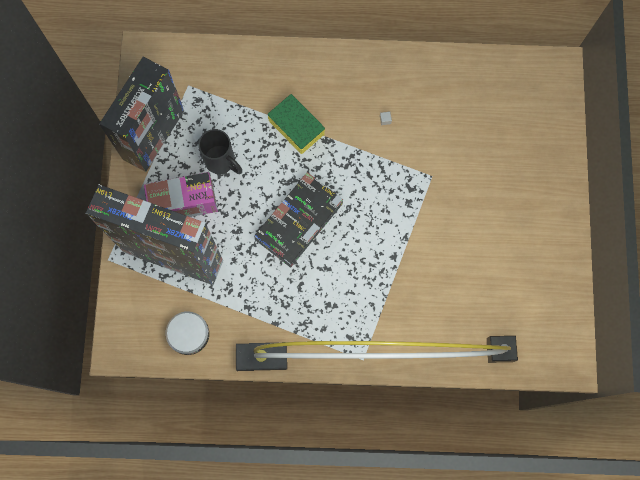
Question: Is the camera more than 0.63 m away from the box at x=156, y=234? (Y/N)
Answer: Y

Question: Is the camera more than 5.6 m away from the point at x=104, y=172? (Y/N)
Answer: N

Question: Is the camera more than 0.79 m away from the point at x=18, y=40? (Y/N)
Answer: Y

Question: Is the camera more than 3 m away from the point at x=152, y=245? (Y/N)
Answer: N

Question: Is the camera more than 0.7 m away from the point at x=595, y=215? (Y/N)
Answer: Y

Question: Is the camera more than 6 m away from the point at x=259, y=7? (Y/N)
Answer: N

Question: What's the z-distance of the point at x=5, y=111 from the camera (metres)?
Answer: 1.71 m

